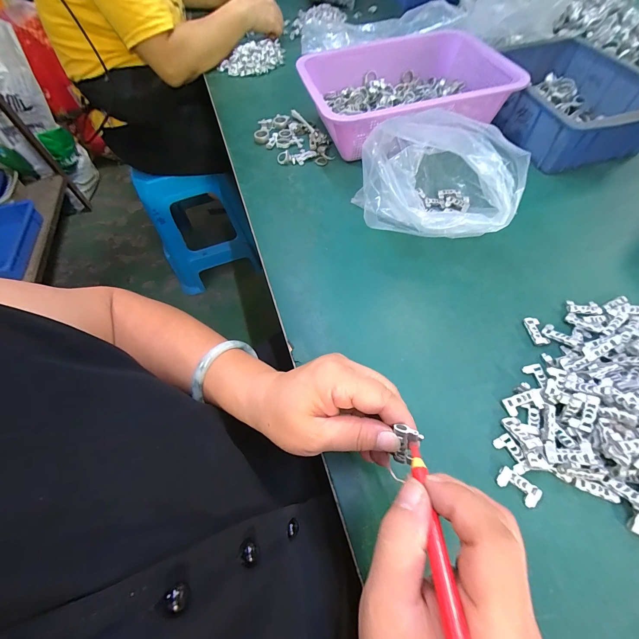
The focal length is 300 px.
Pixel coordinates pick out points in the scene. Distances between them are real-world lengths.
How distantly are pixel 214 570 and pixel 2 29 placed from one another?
1718 mm

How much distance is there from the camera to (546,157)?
427 mm

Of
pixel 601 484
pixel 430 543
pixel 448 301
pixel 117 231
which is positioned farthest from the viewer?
pixel 117 231

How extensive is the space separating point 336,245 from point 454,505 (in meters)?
0.310

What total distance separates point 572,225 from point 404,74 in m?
0.394

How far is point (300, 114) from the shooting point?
0.540 metres

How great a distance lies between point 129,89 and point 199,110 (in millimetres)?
150

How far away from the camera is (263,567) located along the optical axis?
16.6cm

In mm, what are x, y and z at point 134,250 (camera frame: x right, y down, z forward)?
(-888, -329, 1449)

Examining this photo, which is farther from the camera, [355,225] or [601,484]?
[355,225]

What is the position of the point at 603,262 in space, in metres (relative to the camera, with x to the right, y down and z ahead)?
(0.334, -0.067, 0.354)

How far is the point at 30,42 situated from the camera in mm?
1177

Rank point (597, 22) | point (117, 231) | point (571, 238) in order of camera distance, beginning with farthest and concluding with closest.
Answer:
point (117, 231), point (597, 22), point (571, 238)

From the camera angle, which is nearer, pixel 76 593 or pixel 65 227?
pixel 76 593

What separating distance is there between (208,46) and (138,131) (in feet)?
0.936

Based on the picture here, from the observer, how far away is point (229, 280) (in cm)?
126.0

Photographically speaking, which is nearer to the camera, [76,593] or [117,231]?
[76,593]

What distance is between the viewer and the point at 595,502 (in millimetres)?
235

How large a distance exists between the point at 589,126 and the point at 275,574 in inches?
22.59

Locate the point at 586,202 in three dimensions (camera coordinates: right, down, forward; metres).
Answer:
(0.364, -0.159, 0.411)

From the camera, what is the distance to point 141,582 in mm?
123

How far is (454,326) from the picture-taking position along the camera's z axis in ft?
1.066

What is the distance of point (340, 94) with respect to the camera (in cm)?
50.8
